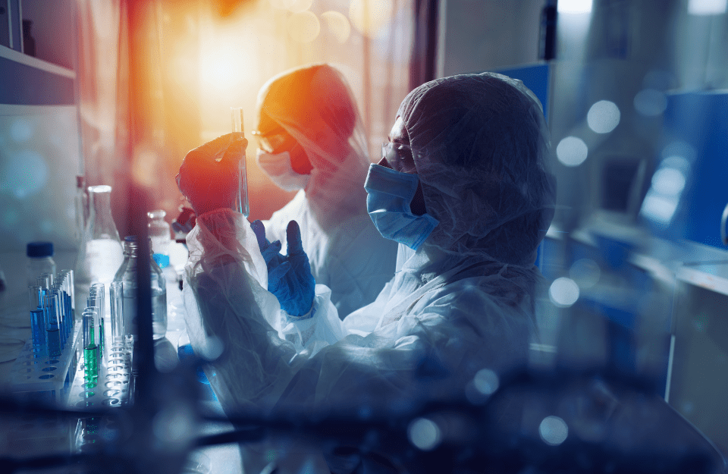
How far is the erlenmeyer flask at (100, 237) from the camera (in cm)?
118.2
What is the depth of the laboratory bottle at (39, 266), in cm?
108.9
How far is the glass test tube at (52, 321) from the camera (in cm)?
80.4
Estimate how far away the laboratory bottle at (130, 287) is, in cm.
98.1
